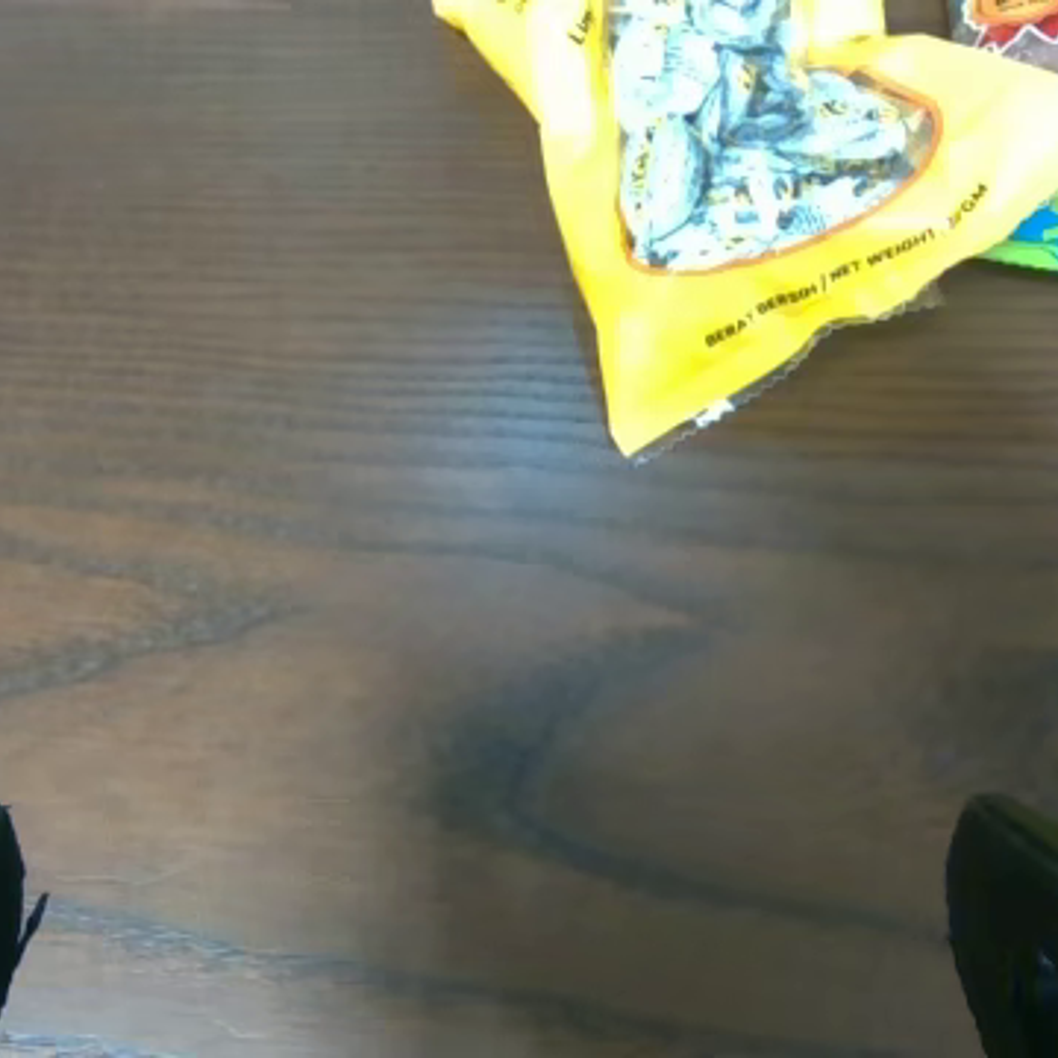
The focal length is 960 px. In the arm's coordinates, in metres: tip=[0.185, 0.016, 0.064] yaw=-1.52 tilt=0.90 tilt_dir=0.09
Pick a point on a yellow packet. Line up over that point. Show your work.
Yellow packet: pixel (794, 157)
Going straight down, the gripper lands at: (490, 932)
Gap right in the image ≈ 0.061 m
Gap up in the image ≈ 0.137 m
Image right, in the arm's axes = (cos(yaw), sin(yaw)) = (cos(-1.52), sin(-1.52)) = (0.051, -0.999)
Image up, in the arm's axes = (-sin(yaw), cos(yaw)) = (0.999, 0.051)
Move = gap right × image right + gap up × image up = 0.061 × (0.051, -0.999) + 0.137 × (0.999, 0.051) = (0.140, -0.054) m
Target = tip + move = (0.185, 0.016) + (0.140, -0.054) = (0.325, -0.038) m
Distance to move = √(0.140² + (-0.054)²) = 0.150 m
Lined up to begin with (within 0.02 m)? 0.150 ≥ 0.02, so no
